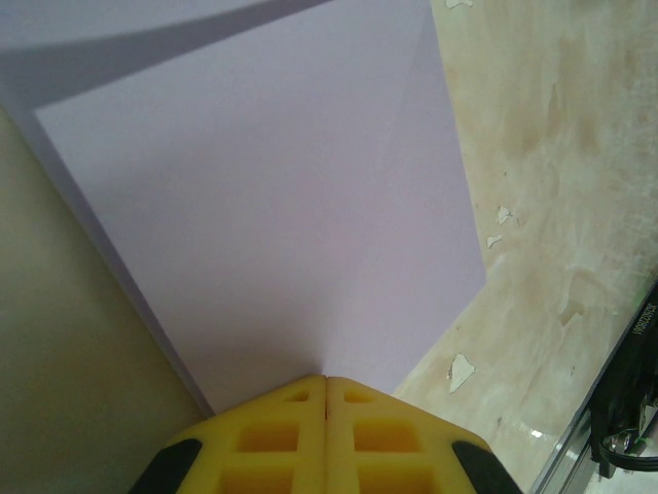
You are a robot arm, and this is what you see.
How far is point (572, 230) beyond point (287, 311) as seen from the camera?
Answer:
10.4 centimetres.
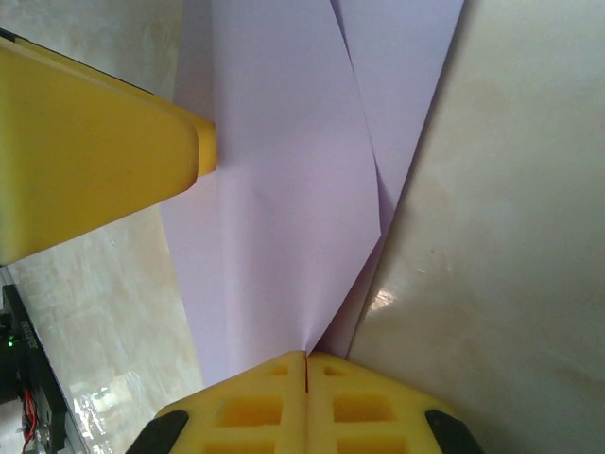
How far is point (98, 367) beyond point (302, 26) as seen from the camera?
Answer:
13.9 centimetres.
